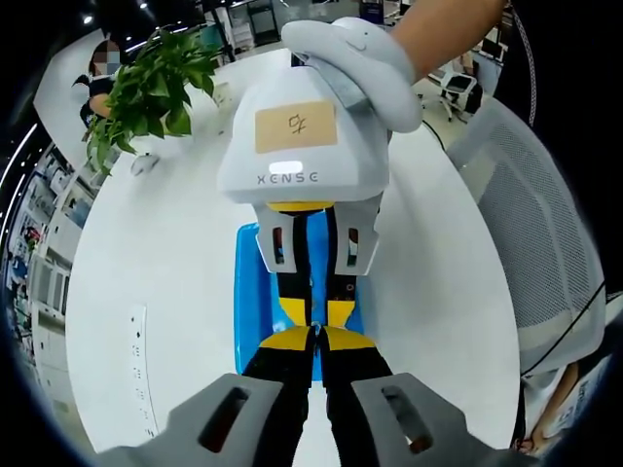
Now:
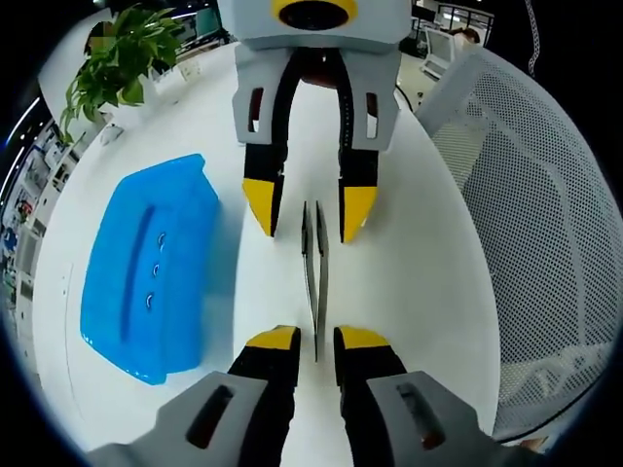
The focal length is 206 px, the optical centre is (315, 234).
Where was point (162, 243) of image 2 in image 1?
hidden
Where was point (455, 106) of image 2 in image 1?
[476, 147]
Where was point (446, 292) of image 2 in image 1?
[481, 282]
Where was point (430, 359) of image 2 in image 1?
[478, 320]
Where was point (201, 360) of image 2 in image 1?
hidden
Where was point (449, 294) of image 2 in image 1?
[482, 283]
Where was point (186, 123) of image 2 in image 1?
hidden
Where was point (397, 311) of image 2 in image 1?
[459, 296]
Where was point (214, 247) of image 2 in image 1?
hidden
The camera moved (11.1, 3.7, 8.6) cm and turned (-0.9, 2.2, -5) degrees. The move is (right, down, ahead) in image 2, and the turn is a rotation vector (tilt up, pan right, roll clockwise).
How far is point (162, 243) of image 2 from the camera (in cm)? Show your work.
In image 1: hidden, so can't triangulate
Estimated depth: about 15.8 cm
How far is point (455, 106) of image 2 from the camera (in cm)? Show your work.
In image 1: (476, 147)
Lens distortion: too large to triangulate
Estimated depth: about 19.5 cm
